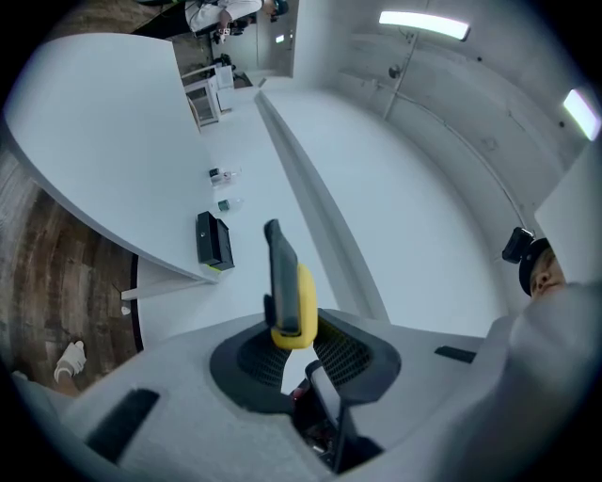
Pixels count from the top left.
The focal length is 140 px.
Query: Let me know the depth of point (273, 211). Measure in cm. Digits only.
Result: 87.4
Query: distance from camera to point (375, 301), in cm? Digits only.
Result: 60.2
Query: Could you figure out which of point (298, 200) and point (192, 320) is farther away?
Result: point (298, 200)
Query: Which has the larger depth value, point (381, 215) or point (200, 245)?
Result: point (381, 215)
